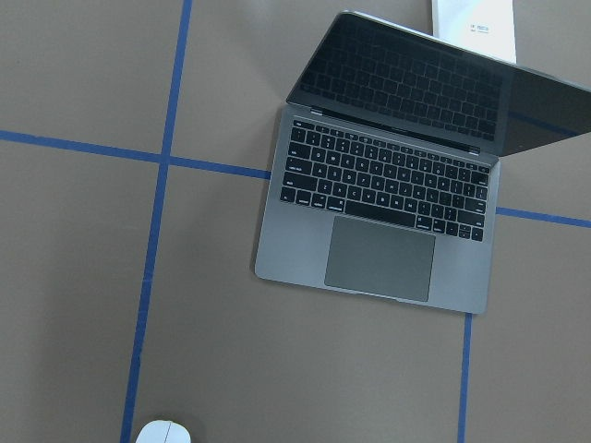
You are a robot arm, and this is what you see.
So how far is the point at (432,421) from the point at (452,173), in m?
0.314

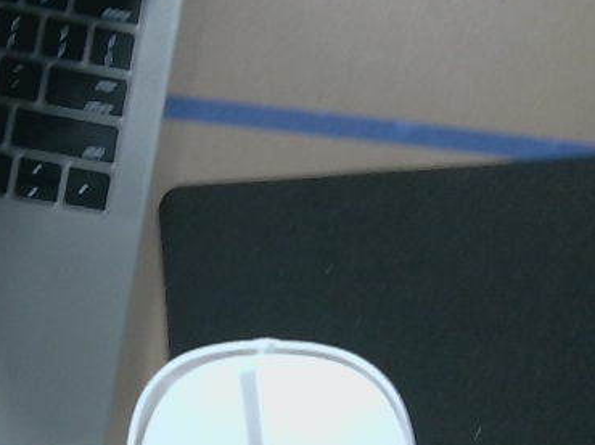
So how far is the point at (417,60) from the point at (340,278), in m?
0.098

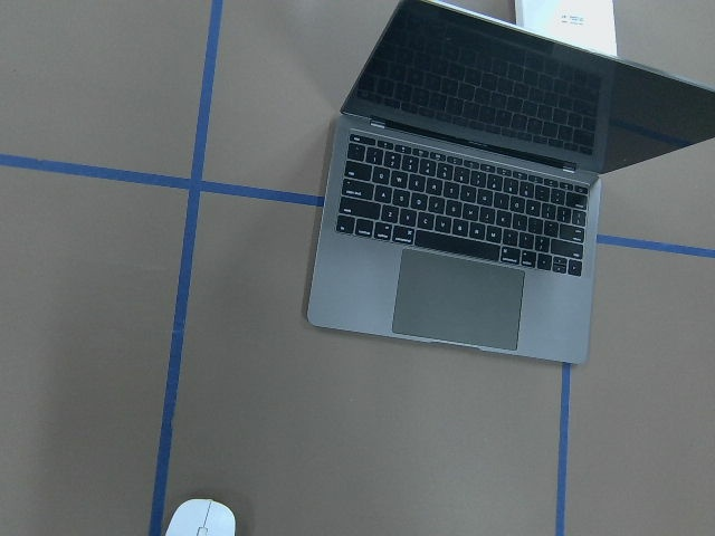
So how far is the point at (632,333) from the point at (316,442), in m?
0.371

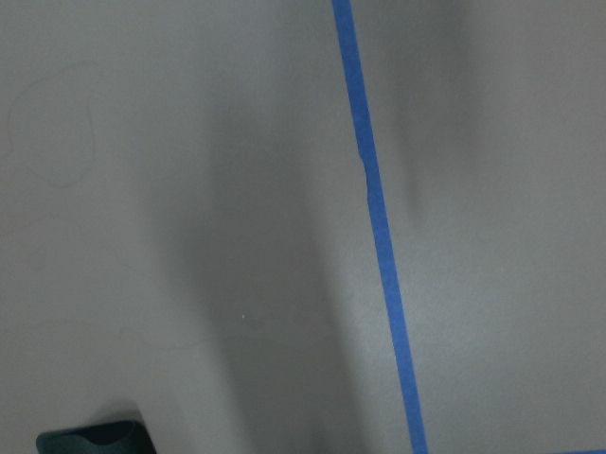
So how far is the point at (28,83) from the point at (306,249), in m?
0.206

